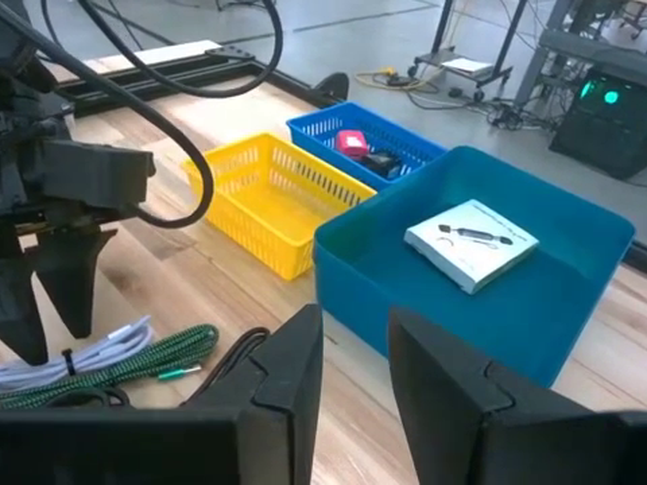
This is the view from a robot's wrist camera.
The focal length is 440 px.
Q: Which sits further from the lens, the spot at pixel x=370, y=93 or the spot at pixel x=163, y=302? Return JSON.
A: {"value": "spot at pixel x=370, y=93"}
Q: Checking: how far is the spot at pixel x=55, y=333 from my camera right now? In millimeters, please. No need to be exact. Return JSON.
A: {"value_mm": 313}
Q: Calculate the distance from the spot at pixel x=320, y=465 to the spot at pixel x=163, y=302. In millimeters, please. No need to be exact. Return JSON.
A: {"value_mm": 173}
